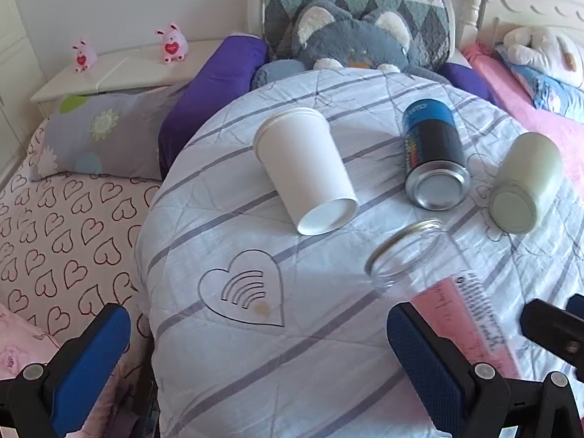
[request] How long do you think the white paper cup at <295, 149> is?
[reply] That's around 0.108 m.
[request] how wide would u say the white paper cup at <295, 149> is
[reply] Around 0.059 m across.
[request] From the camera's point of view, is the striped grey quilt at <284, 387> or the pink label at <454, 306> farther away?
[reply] Farther: the striped grey quilt
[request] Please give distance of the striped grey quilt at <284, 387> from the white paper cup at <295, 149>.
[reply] Roughly 0.178 m.
